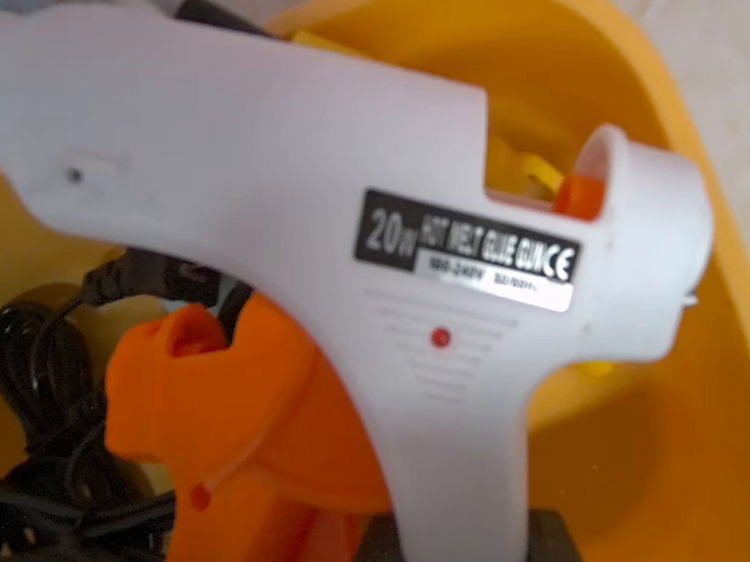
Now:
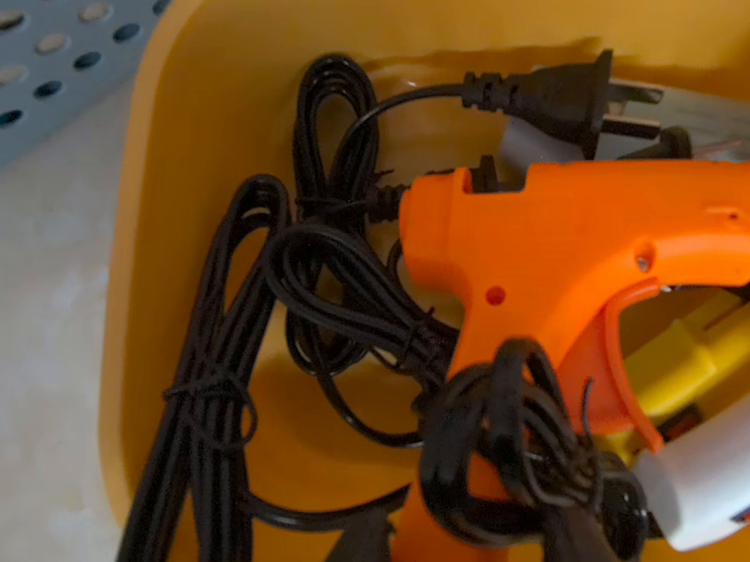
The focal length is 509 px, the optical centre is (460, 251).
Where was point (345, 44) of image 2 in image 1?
[27, 278]
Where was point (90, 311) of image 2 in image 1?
out of view
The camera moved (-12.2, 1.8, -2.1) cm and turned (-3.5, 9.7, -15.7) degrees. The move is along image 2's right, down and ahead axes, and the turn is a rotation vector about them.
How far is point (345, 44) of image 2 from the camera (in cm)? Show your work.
Match in image 1: (27, 278)
Lens distortion: small, but non-square pixels can throw off triangulation
Depth by eye ≈ 15.5 cm
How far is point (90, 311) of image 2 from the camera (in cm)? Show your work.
Match in image 1: out of view, so can't triangulate
Depth by eye ≈ 18.1 cm
